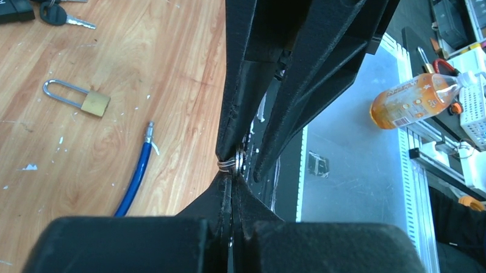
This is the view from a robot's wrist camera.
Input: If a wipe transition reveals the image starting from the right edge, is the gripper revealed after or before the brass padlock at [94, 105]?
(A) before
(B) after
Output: (A) before
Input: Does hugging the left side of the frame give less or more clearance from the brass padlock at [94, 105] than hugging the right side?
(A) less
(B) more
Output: (A) less
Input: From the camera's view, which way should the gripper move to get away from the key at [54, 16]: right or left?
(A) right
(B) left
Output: (A) right
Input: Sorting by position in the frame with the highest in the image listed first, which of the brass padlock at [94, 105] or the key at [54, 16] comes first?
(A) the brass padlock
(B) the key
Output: (B) the key
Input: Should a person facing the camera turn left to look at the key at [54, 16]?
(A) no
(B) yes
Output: (A) no
